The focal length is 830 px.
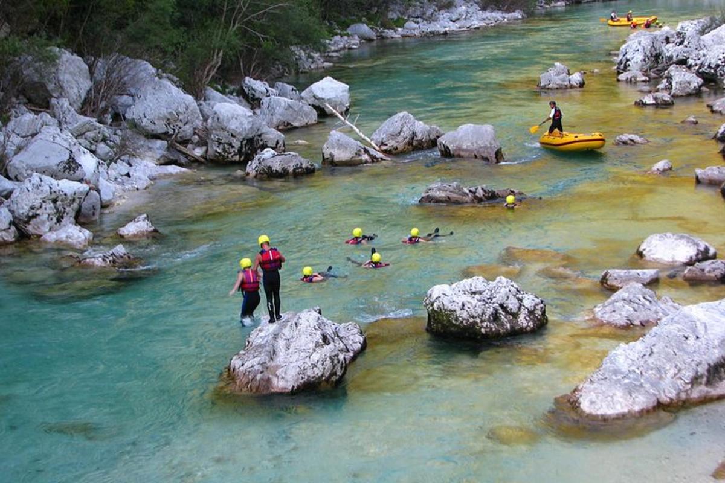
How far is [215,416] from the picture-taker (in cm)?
1162

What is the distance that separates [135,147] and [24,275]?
10177 millimetres

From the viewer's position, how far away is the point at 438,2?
247 ft

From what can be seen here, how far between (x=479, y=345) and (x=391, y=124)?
16301 mm

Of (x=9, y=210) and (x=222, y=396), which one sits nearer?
(x=222, y=396)

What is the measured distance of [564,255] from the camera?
17.3m

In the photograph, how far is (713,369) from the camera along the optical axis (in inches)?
442

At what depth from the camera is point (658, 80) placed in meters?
39.4

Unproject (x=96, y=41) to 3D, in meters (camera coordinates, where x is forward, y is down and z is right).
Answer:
(30.25, -7.27, -9.66)

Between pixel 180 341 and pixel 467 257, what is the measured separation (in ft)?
21.0

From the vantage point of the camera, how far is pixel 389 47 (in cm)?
5909

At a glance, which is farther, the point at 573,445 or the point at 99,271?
the point at 99,271

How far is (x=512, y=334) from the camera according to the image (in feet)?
44.2

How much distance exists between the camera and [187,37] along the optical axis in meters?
35.4

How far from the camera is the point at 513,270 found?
54.0ft

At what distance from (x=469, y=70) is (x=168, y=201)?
2510 centimetres

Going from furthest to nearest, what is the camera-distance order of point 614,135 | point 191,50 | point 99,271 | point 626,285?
1. point 191,50
2. point 614,135
3. point 99,271
4. point 626,285

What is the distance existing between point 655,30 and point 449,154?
3432 cm

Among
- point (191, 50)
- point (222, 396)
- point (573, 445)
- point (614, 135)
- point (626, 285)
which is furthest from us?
point (191, 50)

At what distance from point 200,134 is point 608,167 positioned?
543 inches

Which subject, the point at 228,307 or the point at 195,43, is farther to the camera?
the point at 195,43

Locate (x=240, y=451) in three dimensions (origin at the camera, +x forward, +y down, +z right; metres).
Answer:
(10.71, 2.71, -1.57)

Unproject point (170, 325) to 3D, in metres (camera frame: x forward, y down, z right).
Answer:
(14.97, 1.50, -3.46)
